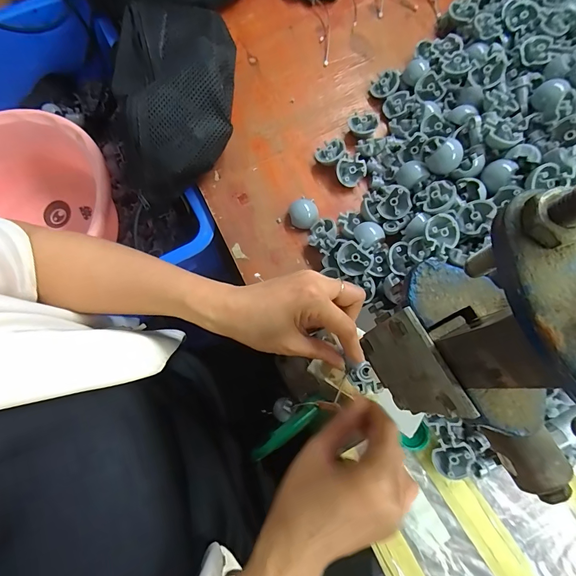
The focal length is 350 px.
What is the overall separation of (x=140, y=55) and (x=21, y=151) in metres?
0.329

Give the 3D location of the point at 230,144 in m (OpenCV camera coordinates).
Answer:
(-0.073, -0.184, 0.445)

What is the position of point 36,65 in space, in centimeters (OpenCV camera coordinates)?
(-42.6, -37.8, 59.2)

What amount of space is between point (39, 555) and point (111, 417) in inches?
3.04

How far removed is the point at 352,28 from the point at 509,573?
68.5cm

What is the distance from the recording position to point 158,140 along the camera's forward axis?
0.383 meters

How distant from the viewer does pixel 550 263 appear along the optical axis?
0.085 metres

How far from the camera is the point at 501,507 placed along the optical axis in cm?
33.7

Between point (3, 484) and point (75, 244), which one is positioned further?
point (75, 244)

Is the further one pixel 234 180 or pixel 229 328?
pixel 234 180

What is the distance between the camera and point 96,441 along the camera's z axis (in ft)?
0.736

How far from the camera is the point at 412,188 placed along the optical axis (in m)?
0.396

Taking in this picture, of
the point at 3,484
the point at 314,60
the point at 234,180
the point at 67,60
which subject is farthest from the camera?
the point at 67,60

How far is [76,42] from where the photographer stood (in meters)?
0.570

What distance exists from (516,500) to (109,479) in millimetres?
367

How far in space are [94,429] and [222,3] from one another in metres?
0.583

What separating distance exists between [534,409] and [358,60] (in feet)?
1.711

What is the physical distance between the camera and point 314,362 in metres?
0.329

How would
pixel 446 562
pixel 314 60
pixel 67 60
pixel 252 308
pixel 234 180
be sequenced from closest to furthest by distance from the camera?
pixel 252 308
pixel 446 562
pixel 234 180
pixel 314 60
pixel 67 60

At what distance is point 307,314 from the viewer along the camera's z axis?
267 mm

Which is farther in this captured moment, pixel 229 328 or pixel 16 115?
pixel 16 115

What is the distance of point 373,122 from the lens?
0.447m

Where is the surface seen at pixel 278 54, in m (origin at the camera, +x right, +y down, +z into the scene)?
(-0.013, -0.335, 0.499)
